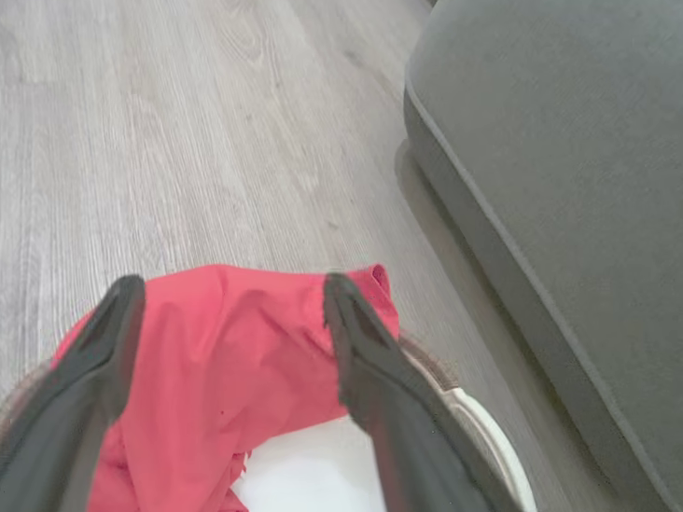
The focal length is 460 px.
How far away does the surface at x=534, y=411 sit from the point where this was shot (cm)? 52.0
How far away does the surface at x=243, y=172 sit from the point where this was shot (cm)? 55.8
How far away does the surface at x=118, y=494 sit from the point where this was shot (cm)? 27.7
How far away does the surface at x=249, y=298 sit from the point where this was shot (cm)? 28.9
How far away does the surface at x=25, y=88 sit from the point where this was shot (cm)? 51.6
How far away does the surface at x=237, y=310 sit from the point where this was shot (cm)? 28.5
